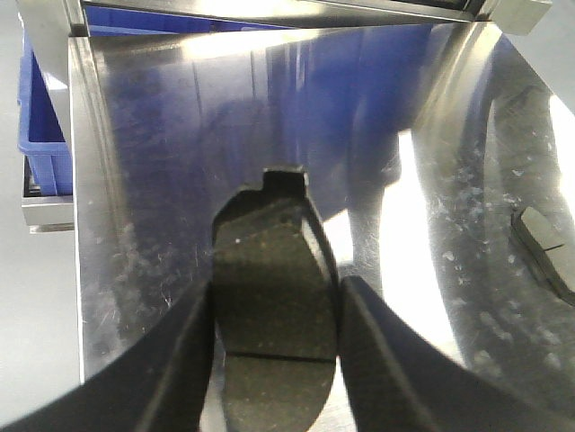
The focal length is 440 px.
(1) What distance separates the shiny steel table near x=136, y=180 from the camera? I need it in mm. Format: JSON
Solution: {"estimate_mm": 424}
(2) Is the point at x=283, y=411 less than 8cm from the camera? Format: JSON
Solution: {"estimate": false}
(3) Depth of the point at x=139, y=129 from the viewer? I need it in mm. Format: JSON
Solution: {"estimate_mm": 461}
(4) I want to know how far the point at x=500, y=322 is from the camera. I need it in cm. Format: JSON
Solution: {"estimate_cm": 40}
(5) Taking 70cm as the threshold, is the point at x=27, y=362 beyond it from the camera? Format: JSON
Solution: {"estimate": true}
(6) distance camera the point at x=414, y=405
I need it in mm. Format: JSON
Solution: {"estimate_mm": 65}
